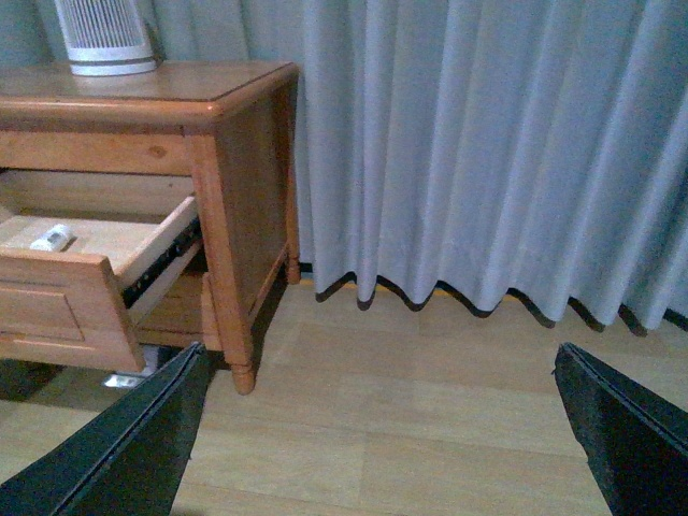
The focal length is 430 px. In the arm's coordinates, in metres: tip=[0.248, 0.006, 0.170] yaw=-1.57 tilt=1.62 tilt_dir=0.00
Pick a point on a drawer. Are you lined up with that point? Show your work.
Drawer: at (75, 303)
Spot straight below the gripper: below the picture
Error right in the picture ≈ -0.261 m
Error up in the picture ≈ 0.251 m
Picture right, in the arm's axes = (cos(yaw), sin(yaw)) = (cos(-1.57), sin(-1.57)) = (0.001, -1.000)
Picture up, in the arm's axes = (-sin(yaw), cos(yaw)) = (1.000, 0.001)
Move = error right × picture right + error up × picture up = -0.261 × (0.001, -1.000) + 0.251 × (1.000, 0.001) = (0.251, 0.261) m
Goal = tip + move = (0.248, 0.006) + (0.251, 0.261) = (0.499, 0.267) m
Distance to move = √(0.251² + 0.261²) = 0.362 m
Lined up (within 0.02 m)? 0.362 ≥ 0.02, so no
